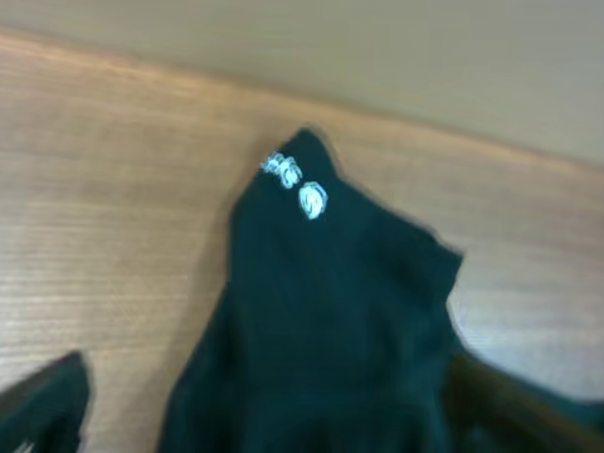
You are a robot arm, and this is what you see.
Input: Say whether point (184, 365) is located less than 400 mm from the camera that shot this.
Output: yes
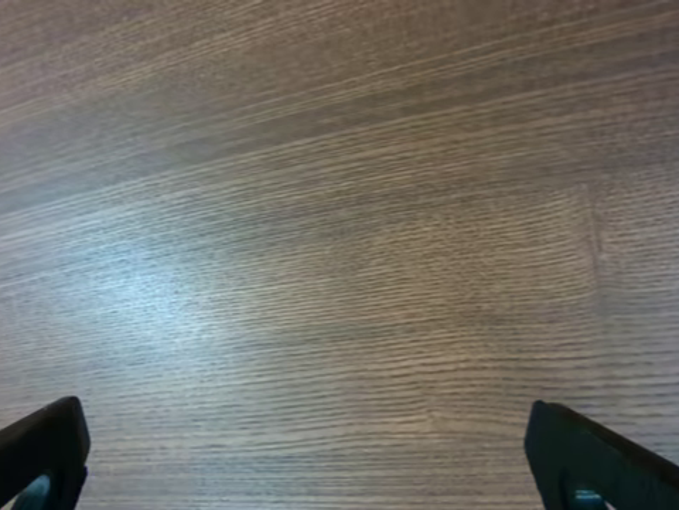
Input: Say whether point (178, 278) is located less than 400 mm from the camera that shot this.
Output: yes
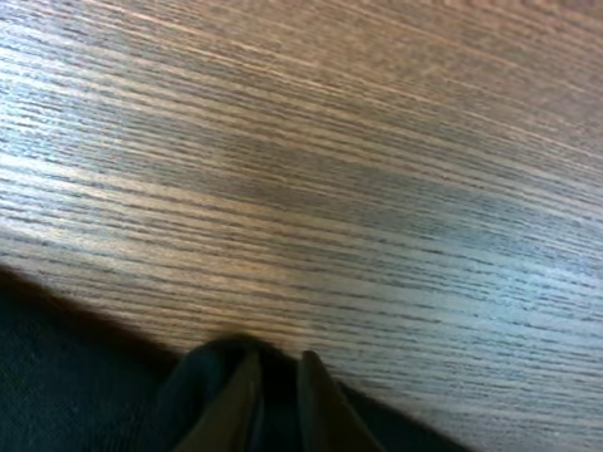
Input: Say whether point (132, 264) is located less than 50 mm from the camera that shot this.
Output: no
